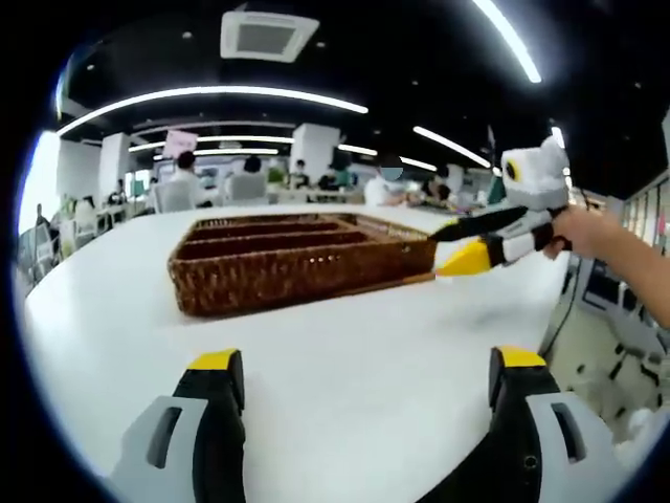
The spot at (276, 351) is how far from the camera? A rough figure will do.
Roughly 14cm.
How far is the spot at (467, 288) to the spot at (284, 188)? A rough figure will do.
Roughly 286cm in a straight line.
If you stretched a string from the spot at (292, 119) straight to the spot at (342, 102), how long would it be? A rough figure will do.
Around 118cm, point to point.
ok so the spot at (284, 188) and the spot at (467, 288), which one is further away from the camera in this shot
It would be the spot at (284, 188).
Which sits closer to the camera, the spot at (342, 102) or the spot at (292, 119), in this frame?
It's the spot at (342, 102).
Checking: how far is the spot at (268, 422) from my camera right now? A rough figure will do.
The spot at (268, 422) sits about 9cm away.
Need depth of the spot at (264, 384) from the camera. A rough figure will do.
Around 11cm.
